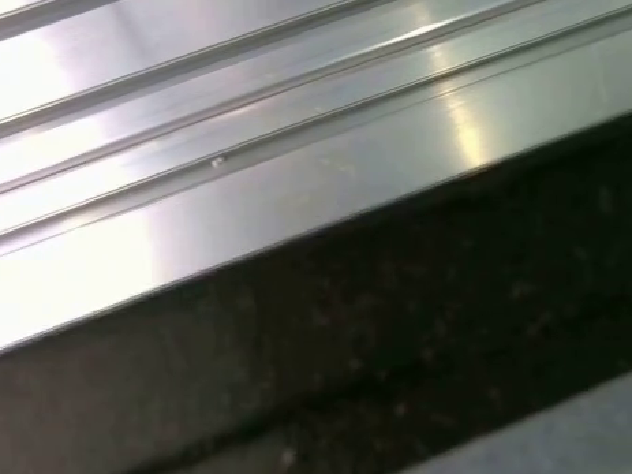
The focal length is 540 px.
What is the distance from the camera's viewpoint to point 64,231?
0.677 feet

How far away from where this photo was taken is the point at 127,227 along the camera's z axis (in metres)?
0.206

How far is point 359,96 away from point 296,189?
43 mm

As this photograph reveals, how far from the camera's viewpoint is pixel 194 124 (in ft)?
0.677

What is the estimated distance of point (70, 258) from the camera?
0.676 feet

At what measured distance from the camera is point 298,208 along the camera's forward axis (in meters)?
0.206

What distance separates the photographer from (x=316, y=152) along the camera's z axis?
0.207m

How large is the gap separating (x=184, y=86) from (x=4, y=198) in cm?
7.9

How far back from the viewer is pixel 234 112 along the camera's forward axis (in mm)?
207

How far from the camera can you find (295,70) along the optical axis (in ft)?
0.677

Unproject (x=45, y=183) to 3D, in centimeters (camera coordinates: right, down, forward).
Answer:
(-10.1, -2.0, 20.6)

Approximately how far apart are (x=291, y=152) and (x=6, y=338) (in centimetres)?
12.5

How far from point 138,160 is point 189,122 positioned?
0.078 feet

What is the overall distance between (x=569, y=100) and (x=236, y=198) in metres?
0.135

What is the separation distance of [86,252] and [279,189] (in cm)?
7.5

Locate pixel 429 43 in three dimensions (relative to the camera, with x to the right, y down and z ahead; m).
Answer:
(0.044, -0.076, 0.207)

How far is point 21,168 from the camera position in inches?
8.10

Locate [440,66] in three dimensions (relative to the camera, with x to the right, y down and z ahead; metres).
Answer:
(0.049, -0.067, 0.207)
